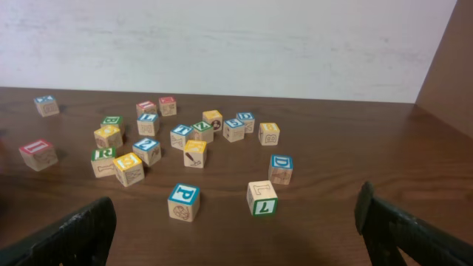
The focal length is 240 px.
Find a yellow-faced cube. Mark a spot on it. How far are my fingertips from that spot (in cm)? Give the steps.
Where the fingertips would meet: pixel (233, 220), depth ≈ 9.5 cm
Yellow-faced cube: pixel (128, 163), depth ≈ 32.0 cm
Forward = object depth − fingertip depth = 32.0 − 9.5 = 22.5 cm
Right of the fingertips ≈ -14.1 cm
Down from the fingertips ≈ 0.8 cm
Distance = √(forward² + right² + down²) = √(22.5² + (-14.1)² + 0.8²) = 26.6 cm
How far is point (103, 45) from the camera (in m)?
0.547
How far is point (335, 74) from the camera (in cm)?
61.9
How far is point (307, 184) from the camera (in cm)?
35.4
